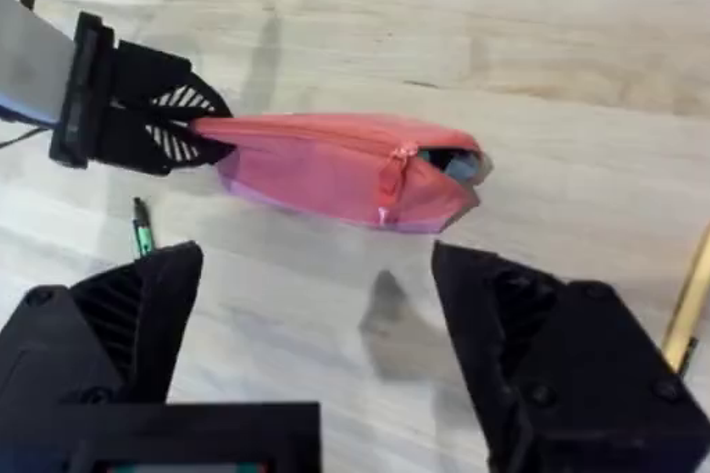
<question>What's the biggest dimension of the bag?</question>
<answer>Maybe 194 mm.</answer>
<question>Give the depth of the bag relative to the camera.</question>
<answer>It's about 368 mm away.</answer>
